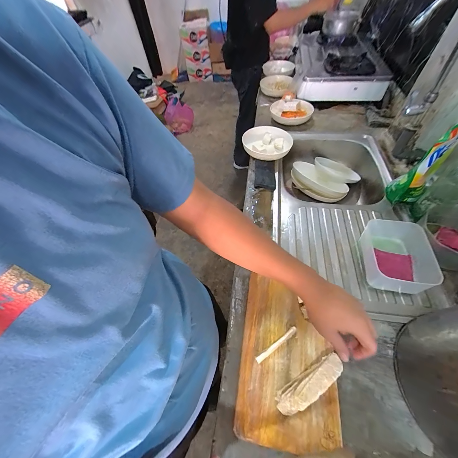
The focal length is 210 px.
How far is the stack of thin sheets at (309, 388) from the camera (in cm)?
36.5
